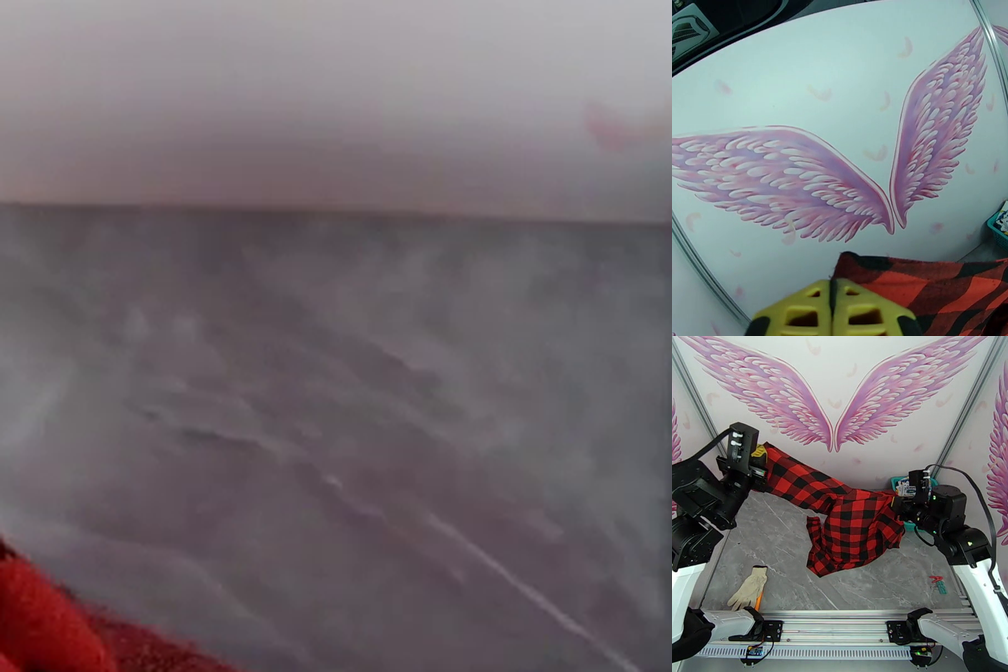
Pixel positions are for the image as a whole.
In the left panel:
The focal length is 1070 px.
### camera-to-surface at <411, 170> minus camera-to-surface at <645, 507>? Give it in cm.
12.8

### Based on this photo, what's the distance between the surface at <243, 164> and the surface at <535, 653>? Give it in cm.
36.5

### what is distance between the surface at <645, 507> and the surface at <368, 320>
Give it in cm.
20.3

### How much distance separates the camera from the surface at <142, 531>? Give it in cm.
56.4

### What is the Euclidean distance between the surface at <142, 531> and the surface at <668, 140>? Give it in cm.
38.4

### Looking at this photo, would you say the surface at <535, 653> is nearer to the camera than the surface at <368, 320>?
Yes

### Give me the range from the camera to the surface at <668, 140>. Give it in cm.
61.9

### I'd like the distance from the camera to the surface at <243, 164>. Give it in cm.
69.2

